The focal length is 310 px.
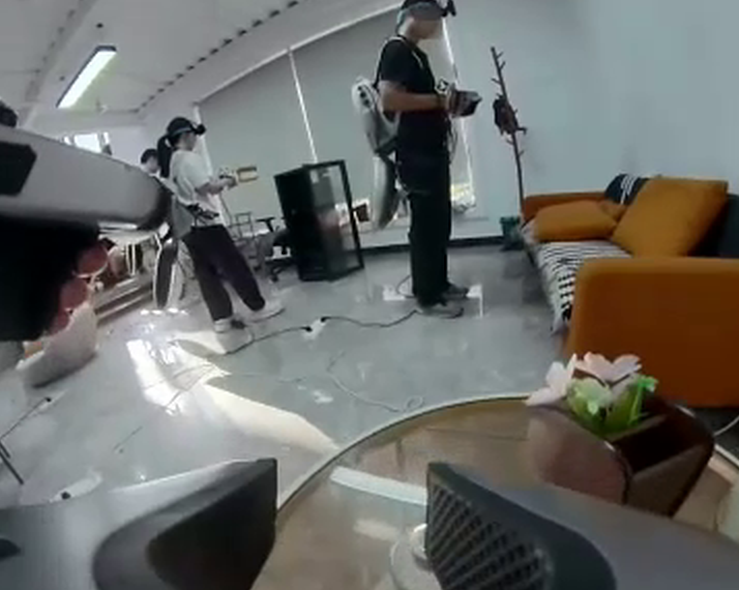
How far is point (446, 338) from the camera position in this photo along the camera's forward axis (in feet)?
4.992

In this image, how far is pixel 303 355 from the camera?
1621mm

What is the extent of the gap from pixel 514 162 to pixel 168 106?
4.734 meters

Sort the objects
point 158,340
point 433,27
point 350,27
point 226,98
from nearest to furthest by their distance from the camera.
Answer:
point 433,27
point 158,340
point 350,27
point 226,98

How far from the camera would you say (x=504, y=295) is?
1.884 metres

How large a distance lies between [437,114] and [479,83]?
1.675m

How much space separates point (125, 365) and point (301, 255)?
1.802 metres

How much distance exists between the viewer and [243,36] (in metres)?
3.012

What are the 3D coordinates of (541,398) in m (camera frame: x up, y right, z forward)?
(-0.101, 0.171, 0.279)

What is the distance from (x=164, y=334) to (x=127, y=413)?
1.143 metres

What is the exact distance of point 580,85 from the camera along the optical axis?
6.972 feet

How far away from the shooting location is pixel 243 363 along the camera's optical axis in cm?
162.9

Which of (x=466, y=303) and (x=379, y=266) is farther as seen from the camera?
(x=379, y=266)

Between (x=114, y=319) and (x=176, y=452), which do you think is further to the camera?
(x=114, y=319)

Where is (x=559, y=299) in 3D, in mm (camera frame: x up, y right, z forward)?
(-8, 601, 905)

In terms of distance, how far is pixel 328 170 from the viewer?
2.668 meters

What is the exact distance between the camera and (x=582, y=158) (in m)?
2.333

